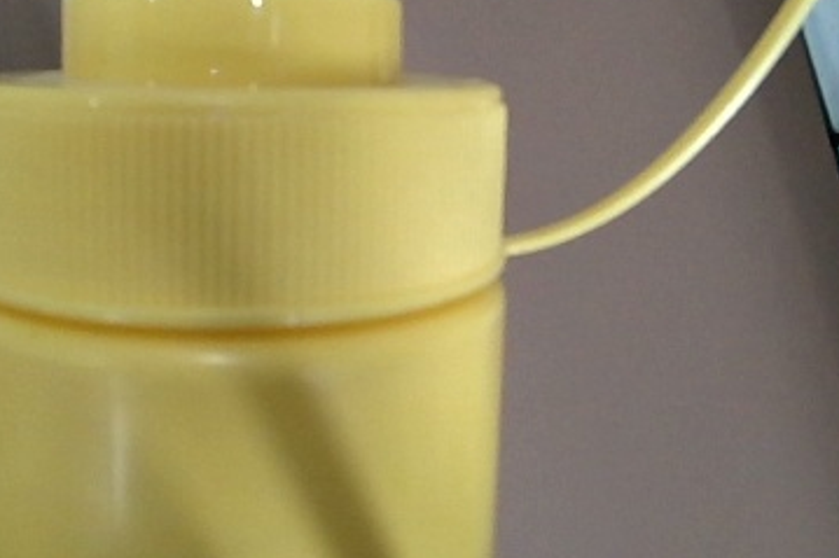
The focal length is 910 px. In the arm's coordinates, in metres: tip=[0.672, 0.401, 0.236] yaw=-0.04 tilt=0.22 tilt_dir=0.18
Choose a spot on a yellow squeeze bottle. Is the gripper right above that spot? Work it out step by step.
Yellow squeeze bottle: at (227, 257)
Where the gripper would land: (171, 296)
Gap right in the picture ~ -0.016 m, after correcting for the viewing angle (in raw pixels, the point is right of the landing spot)
Gap up in the picture ~ 0.061 m
Picture right, in the arm's axes = (cos(yaw), sin(yaw)) = (cos(-0.04), sin(-0.04)) = (0.999, -0.040)
Picture up, in the arm's axes = (-sin(yaw), cos(yaw)) = (0.040, 0.999)
Move = gap right * picture right + gap up * picture up = -0.016 * (0.999, -0.040) + 0.061 * (0.040, 0.999) = (-0.014, 0.062) m
Goal = tip + move = (0.672, 0.401) + (-0.014, 0.062) = (0.658, 0.463) m
Length of the move = sqrt((-0.014)**2 + 0.062**2) = 0.064 m
Lined up (within 0.02 m)? 0.064 >= 0.02, so no
